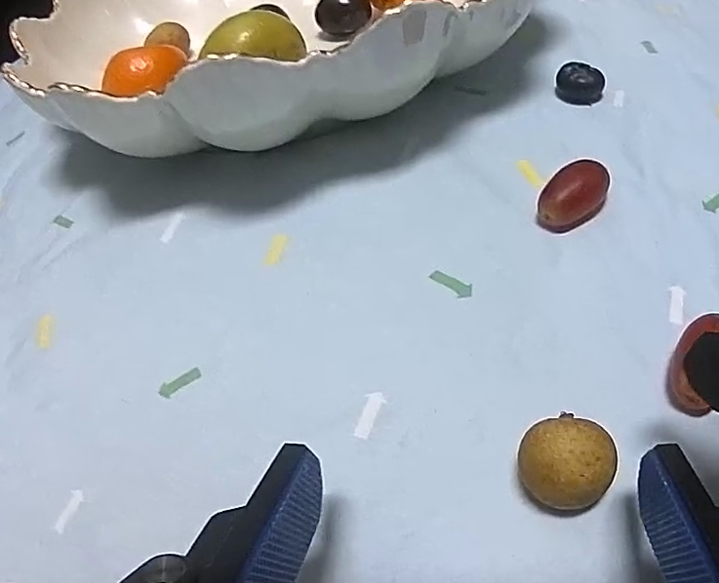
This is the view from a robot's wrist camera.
Is the camera closer to point (225, 234) than to point (37, 543)? Return a boolean. false
i need the depth for point (422, 433) Point (422, 433) lies at roughly 6.0 inches from the camera.
Judging from the image, how far is point (385, 425) from point (225, 234)? A string stretched from point (385, 425) to point (225, 234) would measure 4.0 inches.
Could you estimate how far point (432, 341) is from the camera? Point (432, 341) is at a depth of 6.8 inches.
Along the viewing direction, how far away is point (125, 310)? The range from the camera to point (125, 310) is 8.1 inches.
I need to know if point (385, 425) is closer than 3 inches to the camera. Return a boolean. false
